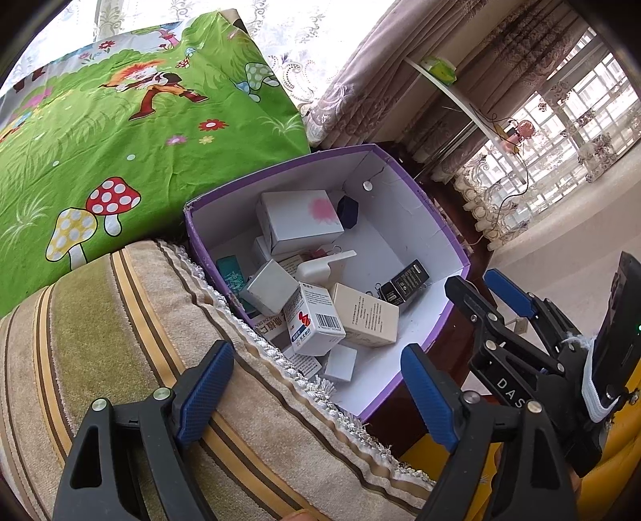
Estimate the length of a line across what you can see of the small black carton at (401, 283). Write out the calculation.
True size ≈ 4.1 cm
Edge pixels: (395, 275), (412, 296)
Size in the image = √((412 - 395)² + (296 - 275)²) = 27 px
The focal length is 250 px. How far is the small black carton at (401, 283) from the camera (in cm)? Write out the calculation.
Depth = focal length × true size / size in the image = 250 × 4.1 / 27 = 38.0 cm
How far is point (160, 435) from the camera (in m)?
0.049
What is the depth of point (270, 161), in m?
0.250
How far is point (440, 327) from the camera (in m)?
0.249
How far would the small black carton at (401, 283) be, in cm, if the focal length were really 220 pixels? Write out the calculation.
Depth = focal length × true size / size in the image = 220 × 4.1 / 27 = 33.4 cm
